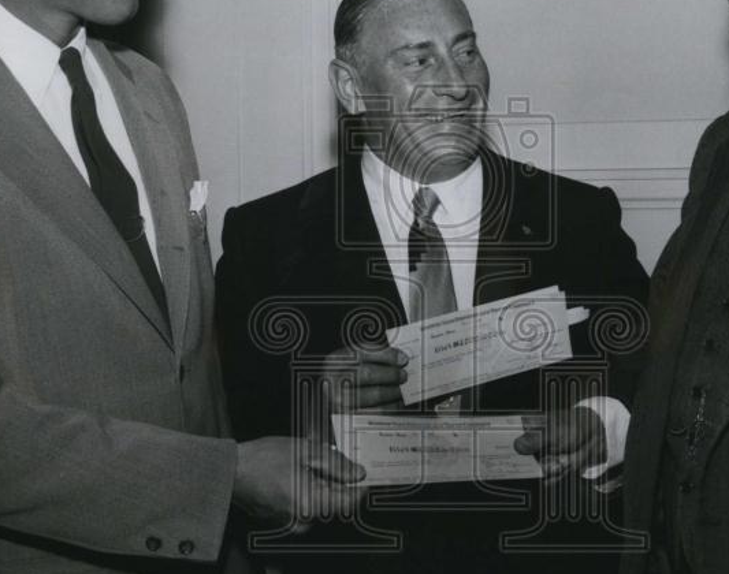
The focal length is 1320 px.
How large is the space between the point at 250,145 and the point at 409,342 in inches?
19.3

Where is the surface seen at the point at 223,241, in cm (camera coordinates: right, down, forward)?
(-27, -9, 257)

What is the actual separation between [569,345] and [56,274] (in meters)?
0.96

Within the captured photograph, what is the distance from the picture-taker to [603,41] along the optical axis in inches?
99.1

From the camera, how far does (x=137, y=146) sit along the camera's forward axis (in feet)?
8.27

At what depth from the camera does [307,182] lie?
256 cm

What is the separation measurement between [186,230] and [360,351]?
40 cm

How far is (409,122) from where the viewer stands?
8.19 ft

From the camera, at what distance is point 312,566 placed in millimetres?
2567

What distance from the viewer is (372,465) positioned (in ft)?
8.29

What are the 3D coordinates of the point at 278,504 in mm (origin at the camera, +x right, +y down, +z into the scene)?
(-161, 410, 2548)

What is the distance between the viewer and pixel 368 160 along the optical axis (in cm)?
253

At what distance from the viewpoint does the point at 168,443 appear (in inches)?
97.1

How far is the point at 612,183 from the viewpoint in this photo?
2520 millimetres

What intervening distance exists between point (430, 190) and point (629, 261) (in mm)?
409

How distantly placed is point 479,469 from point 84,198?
889 millimetres

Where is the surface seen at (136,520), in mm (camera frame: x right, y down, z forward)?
(-410, 418, 2455)

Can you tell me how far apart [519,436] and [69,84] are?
107 centimetres
